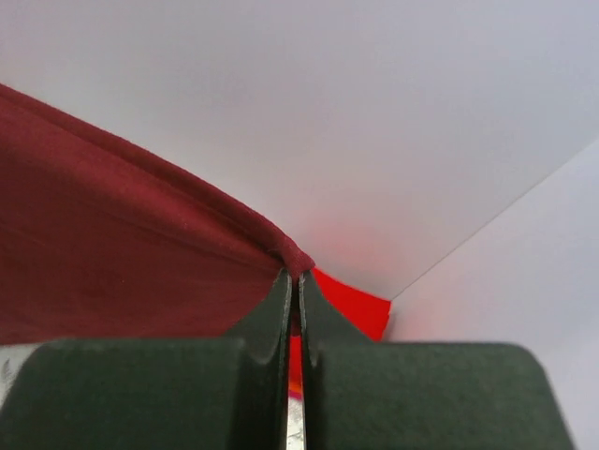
the spot at pixel <312, 103> depth value:
49.8 centimeters.
depth to the spot at pixel <202, 86>:
53.1 centimeters.
measured depth of the spot at pixel <364, 107>:
48.2 centimeters.
the spot at pixel <555, 139> depth estimate:
43.9 centimeters.
the spot at pixel <467, 174> to the spot at pixel <312, 103> straight line:
23.4 centimeters.
real distance the spot at pixel <253, 180> to the spot at pixel <364, 107>:
22.9 centimeters.
viewer distance to the spot at pixel <312, 146>:
54.4 centimeters.
